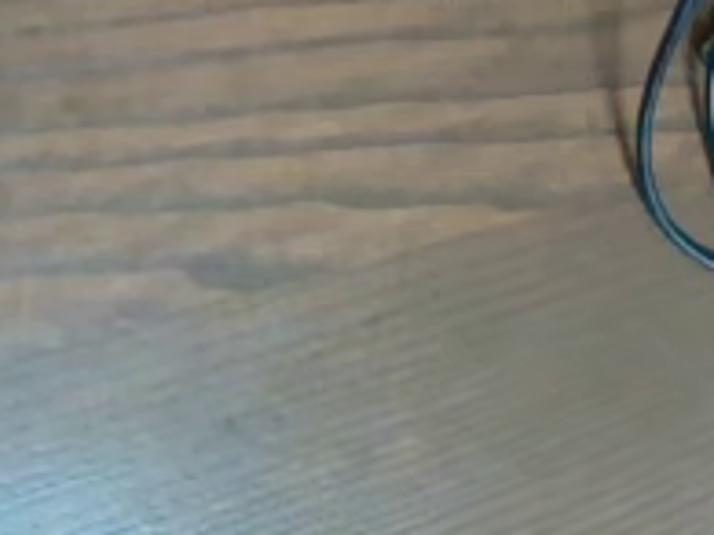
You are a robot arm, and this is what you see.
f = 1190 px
How far does the camera sit from pixel (704, 104)?
Answer: Depth: 37.8cm.
Is pixel (45, 283) nearer to the point the photo was taken from than pixel (671, 265)?
Answer: Yes
So how far away from us is pixel (38, 478) in this picture?
Answer: Approximately 30.5cm.
Quick one: depth of pixel (411, 276)?
Answer: 34.2cm from the camera.
If I'm looking through this camera, how far away is pixel (221, 75)?
Answer: It's roughly 32.0cm from the lens.
